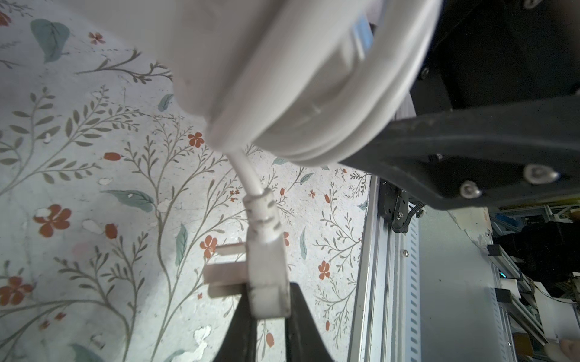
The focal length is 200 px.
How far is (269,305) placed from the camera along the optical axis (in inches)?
2.81

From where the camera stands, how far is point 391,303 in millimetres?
270

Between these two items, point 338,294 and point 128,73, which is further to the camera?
point 338,294

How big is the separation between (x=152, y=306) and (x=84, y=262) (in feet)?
0.156

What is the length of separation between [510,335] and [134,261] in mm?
767

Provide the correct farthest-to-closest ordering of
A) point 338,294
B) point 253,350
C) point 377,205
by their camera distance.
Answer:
point 377,205
point 338,294
point 253,350

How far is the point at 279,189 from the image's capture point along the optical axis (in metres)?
0.216

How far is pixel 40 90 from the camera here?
13.3 cm

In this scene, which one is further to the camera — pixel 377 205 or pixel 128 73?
pixel 377 205

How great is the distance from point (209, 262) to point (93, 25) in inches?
7.74

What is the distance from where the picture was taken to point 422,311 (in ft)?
0.994

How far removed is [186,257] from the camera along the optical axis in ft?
0.501

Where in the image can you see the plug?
(268,272)

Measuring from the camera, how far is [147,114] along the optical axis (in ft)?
0.538

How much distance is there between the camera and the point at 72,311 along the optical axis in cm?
11.5

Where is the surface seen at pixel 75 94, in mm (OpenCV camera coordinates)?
(-140, -55, 142)

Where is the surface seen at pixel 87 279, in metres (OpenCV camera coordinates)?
(-0.113, 0.057, 0.122)

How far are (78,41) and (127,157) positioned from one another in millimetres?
90
